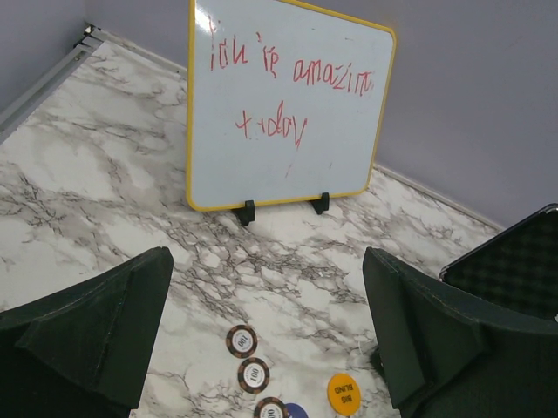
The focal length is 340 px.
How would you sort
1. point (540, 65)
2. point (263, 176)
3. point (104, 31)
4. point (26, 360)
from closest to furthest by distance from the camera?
point (26, 360) < point (263, 176) < point (540, 65) < point (104, 31)

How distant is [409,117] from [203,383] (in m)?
0.594

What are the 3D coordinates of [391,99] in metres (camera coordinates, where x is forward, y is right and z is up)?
(0.654, 0.212, 0.219)

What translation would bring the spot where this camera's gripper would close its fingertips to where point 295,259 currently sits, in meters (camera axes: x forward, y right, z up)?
(0.374, 0.027, -0.052)

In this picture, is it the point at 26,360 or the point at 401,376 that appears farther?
the point at 401,376

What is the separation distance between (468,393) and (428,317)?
0.064 ft

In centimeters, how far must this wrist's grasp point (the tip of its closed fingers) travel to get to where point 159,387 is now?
29.0

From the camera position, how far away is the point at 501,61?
57.1 centimetres

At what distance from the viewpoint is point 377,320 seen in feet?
0.423

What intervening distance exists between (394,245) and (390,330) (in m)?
0.561

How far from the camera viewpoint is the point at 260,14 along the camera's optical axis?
1.377ft

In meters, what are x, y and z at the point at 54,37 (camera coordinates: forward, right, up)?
(0.543, -0.366, 0.284)

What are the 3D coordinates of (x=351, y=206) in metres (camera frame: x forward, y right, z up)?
(0.651, 0.133, 0.012)

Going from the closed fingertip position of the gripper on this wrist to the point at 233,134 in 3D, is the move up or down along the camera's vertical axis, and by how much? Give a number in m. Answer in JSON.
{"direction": "up", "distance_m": 0.124}

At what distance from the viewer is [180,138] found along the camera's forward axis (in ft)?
1.813

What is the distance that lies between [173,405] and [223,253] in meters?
0.192

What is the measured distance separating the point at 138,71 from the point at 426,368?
649 millimetres

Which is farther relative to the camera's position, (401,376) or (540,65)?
(540,65)

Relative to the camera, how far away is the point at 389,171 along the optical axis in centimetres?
77.6

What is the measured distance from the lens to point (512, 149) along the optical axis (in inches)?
27.70

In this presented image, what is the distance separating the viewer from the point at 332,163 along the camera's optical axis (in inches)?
22.56

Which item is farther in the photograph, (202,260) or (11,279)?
(202,260)

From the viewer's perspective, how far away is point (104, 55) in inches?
22.73

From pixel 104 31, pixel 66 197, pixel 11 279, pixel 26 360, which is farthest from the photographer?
pixel 104 31

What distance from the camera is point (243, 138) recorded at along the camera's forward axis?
1.533ft

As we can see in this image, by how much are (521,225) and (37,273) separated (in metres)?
0.639

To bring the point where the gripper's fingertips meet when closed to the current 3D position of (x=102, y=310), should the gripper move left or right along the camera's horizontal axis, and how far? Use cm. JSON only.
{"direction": "left", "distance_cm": 4.2}
